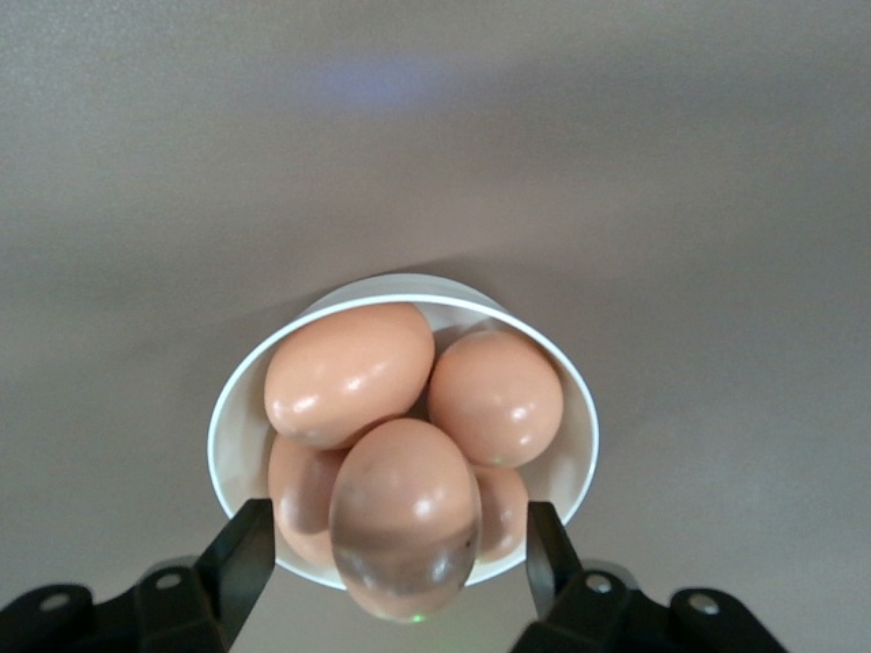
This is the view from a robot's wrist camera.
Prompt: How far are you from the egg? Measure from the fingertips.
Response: 0.031 meters

